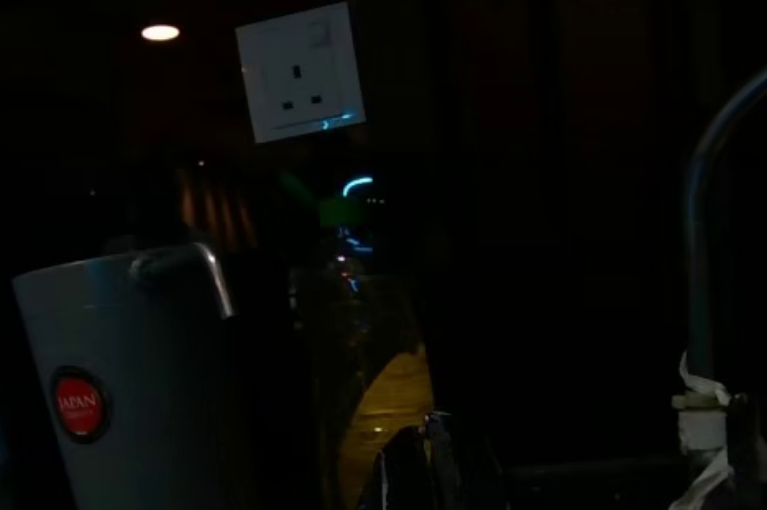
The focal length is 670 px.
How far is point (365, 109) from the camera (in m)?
0.463
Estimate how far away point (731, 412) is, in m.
0.357
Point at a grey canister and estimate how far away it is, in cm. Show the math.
Position in the image: (127, 328)
Edge pixels: (65, 466), (239, 416)
Span in the image = √((239 - 65)² + (466 - 416)²) = 181 px
Actual span ≈ 10.9 cm
Depth = focal length × actual span / span in the image = 670 × 10.9 / 181 = 40.3 cm
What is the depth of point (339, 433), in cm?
44.6
